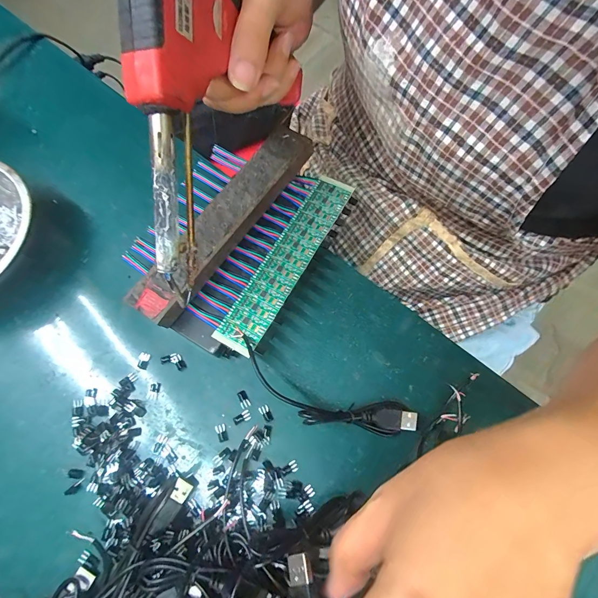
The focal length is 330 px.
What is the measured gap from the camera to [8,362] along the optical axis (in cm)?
24.5

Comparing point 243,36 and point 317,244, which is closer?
point 243,36

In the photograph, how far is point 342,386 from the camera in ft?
0.790

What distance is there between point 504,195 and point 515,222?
2.4cm

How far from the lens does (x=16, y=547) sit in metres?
0.207

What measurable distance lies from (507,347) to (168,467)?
1.187ft

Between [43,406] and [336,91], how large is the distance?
0.379 metres

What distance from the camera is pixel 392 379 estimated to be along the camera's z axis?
0.243m

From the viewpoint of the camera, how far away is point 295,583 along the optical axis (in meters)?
0.164

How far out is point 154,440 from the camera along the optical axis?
0.229 meters

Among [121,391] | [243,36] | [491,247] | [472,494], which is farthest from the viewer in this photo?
[491,247]

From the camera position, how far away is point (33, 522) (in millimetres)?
212

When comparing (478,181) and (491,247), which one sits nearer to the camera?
(478,181)

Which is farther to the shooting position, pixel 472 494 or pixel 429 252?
pixel 429 252

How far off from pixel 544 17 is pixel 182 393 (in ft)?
0.939

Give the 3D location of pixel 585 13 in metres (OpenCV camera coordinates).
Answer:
(0.119, -0.118, 0.135)

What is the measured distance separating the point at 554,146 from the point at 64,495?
35.0 centimetres

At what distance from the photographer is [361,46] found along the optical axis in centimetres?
21.2

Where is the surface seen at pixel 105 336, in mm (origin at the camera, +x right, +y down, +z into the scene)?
(-149, 29, 252)

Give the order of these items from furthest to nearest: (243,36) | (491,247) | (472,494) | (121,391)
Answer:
(491,247) > (121,391) > (243,36) > (472,494)

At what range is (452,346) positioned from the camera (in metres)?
0.251

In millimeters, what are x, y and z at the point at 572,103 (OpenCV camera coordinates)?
(126, -90, 151)

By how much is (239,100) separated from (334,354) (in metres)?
0.191
